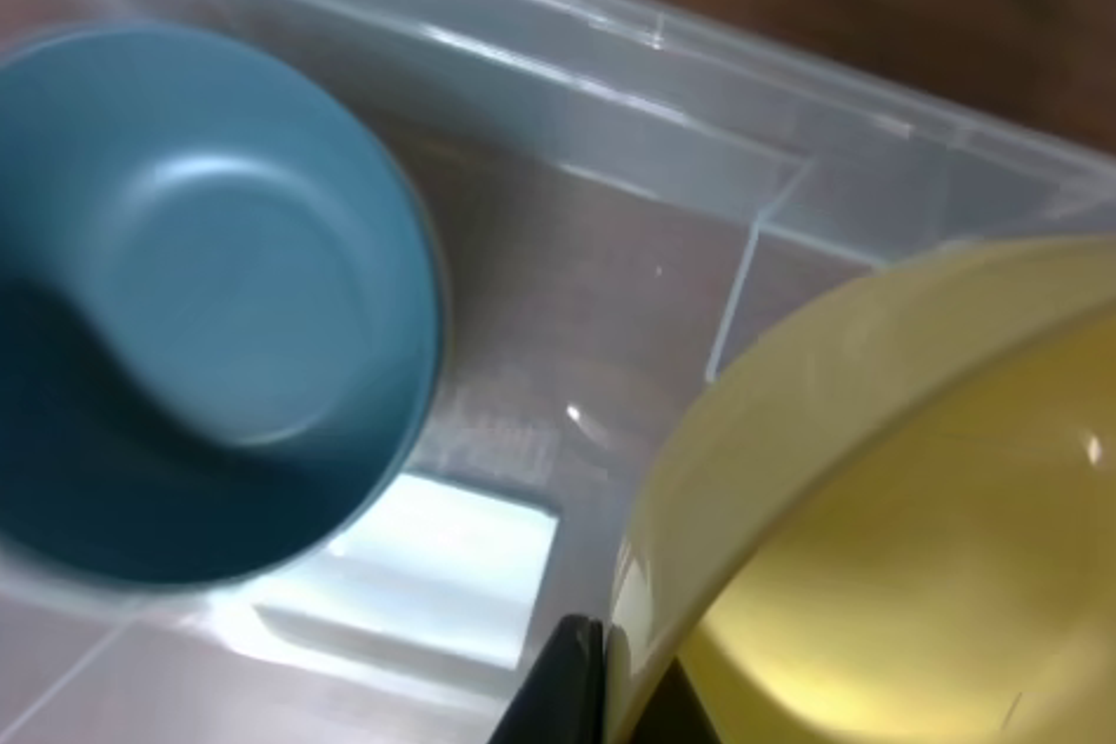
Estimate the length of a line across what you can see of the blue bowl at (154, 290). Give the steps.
Actual size ≈ 16.6 cm
Edge pixels: (155, 27), (155, 585)
Apparent size = 585 - 27 = 558 px
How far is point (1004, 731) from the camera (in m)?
0.14
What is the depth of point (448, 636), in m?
0.33
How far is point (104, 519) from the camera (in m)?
0.25
